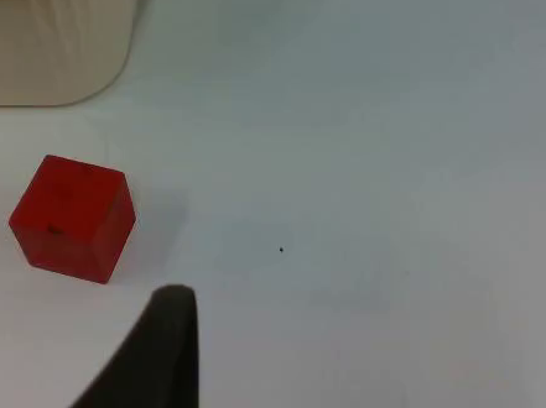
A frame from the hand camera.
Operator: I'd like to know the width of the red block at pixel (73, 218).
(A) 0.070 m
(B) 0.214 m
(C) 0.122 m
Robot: A
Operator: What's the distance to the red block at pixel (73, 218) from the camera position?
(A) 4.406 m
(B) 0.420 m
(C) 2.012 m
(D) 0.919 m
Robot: B
